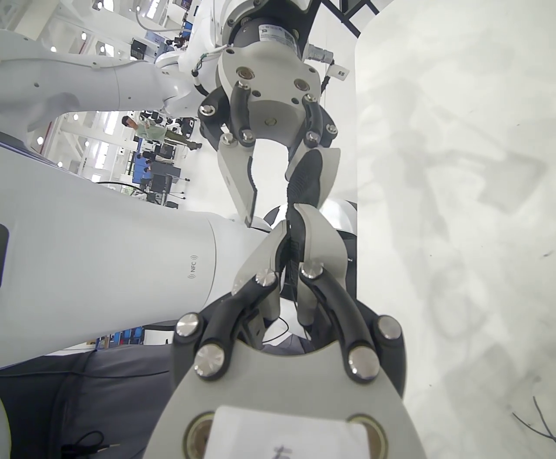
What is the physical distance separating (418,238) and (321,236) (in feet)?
0.65

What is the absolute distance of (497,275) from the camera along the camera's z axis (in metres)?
0.18

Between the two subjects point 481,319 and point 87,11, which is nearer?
point 481,319

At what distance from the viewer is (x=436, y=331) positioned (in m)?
0.21

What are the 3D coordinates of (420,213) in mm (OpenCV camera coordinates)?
(161, -6, 246)

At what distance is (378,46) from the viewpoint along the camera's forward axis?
13.22 inches

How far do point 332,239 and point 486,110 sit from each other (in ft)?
0.81

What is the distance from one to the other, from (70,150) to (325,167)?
5.99m

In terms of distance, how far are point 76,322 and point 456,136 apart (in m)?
0.50

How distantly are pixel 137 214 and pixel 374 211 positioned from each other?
353 mm

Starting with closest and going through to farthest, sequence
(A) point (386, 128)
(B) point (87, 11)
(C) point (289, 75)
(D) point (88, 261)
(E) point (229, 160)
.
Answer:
(E) point (229, 160)
(C) point (289, 75)
(D) point (88, 261)
(A) point (386, 128)
(B) point (87, 11)

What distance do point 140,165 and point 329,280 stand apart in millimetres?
4419

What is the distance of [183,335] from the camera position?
6.8 cm

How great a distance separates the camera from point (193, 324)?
0.07 m

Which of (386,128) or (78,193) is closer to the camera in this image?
(78,193)

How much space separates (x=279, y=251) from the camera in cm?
10.8

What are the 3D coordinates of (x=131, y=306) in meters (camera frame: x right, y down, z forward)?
(-0.224, 0.130, 0.290)

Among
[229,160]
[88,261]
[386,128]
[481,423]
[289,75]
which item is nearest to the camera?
[229,160]

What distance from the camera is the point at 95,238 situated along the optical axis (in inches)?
9.90

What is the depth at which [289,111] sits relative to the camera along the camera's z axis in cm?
13.7

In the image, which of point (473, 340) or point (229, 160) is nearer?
point (229, 160)

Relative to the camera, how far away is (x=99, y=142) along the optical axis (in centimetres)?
400.7

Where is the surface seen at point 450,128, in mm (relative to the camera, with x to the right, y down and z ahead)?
(191, -103, 234)
